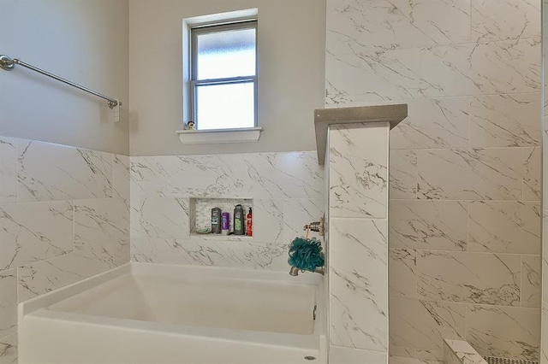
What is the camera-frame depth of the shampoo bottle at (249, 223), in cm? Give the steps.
Edges: (249, 207), (249, 236)
Actual span across the line of sight ≈ 20.4 cm
Span in pixels = 236 − 207 = 29 px
Focal length ≈ 270 px
Depth = focal length × actual span / span in pixels = 270 × 20.4 / 29 = 189.9 cm
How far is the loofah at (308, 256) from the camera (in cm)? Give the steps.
Edges: (288, 254), (323, 254)
Actual span across the line of sight ≈ 16.7 cm
Span in pixels = 323 − 288 = 35 px
Depth = focal length × actual span / span in pixels = 270 × 16.7 / 35 = 128.8 cm
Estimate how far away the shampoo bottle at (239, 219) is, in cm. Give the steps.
Edges: (238, 203), (238, 235)
Actual span across the line of sight ≈ 21.8 cm
Span in pixels = 235 − 203 = 32 px
Depth = focal length × actual span / span in pixels = 270 × 21.8 / 32 = 183.9 cm
